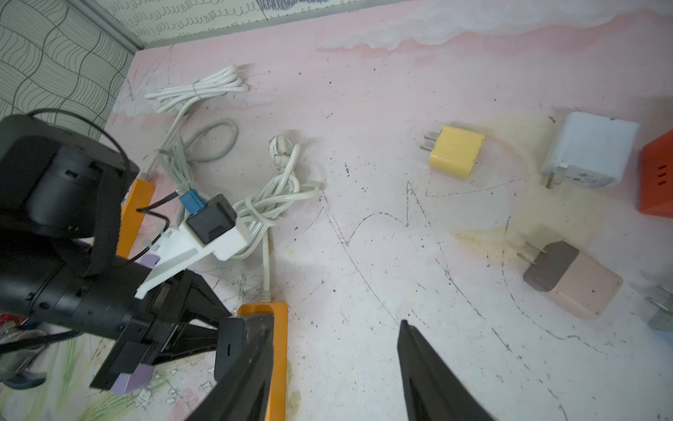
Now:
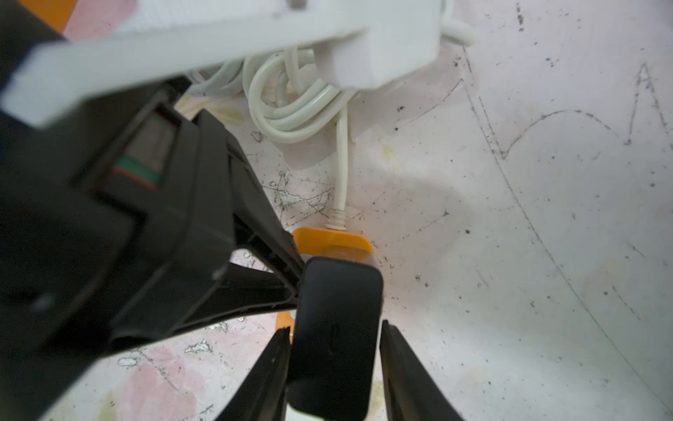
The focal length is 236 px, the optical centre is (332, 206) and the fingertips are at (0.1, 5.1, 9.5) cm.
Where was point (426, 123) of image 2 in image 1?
[309, 233]
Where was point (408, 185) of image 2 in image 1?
[303, 269]
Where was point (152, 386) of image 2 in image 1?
[182, 414]
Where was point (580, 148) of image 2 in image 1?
[384, 233]
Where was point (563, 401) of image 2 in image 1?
[396, 388]
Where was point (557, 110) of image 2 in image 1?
[370, 214]
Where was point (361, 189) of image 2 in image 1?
[280, 276]
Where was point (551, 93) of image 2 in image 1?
[366, 206]
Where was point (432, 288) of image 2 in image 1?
[320, 327]
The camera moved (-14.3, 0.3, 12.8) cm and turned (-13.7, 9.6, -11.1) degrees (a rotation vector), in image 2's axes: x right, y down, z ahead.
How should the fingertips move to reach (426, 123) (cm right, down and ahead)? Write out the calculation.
Same point in image 1: (309, 233)
Lens distortion: small
Corrected for the turn = (309, 233) rotated by (13.7, -9.6, 11.1) degrees = (269, 167)
Shift in x = 269 - 426 = -157 px
Pixels from centre = 269 - 332 = -63 px
Depth = (focal length · move right - pixels from centre · move ahead) / shift = (236 · (-14.3) - (-63) · 12.8) / (-157) = (-3374.8 - (-806.4)) / (-157) = -2568.4 / (-157) = 16.4 cm
Right of the camera ≈ 6.5 cm
Down from the camera ≈ -5.4 cm
From the fingertips = (right, down, depth) - fingertips = (6.5, -5.4, 16.4) - (0.1, 5.1, 9.5) = (6.4, -10.5, 6.9) cm
Between the fingers? no
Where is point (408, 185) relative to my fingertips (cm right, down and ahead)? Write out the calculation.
Same point in image 1: (303, 269)
Lens distortion: small
Corrected for the turn = (303, 269) rotated by (13.7, -9.6, 11.1) degrees = (257, 202)
Shift in x = 257 - 408 = -151 px
Pixels from centre = 257 - 332 = -75 px
Depth = (focal length · move right - pixels from centre · move ahead) / shift = (236 · (-14.3) - (-75) · 12.8) / (-151) = (-3374.8 - (-960)) / (-151) = -2414.8 / (-151) = 16.0 cm
Right of the camera = (x - centre x) · depth / focal length = (408 - 332) · 16.0 / 236 = 5.2 cm
Down from the camera = (y - centre y) · depth / focal length = (185 - 206) · 16.0 / 236 = -1.4 cm
From the fingertips = (right, down, depth) - fingertips = (5.2, -1.4, 16.0) - (0.1, 5.1, 9.5) = (5.1, -6.5, 6.5) cm
Between the fingers? no
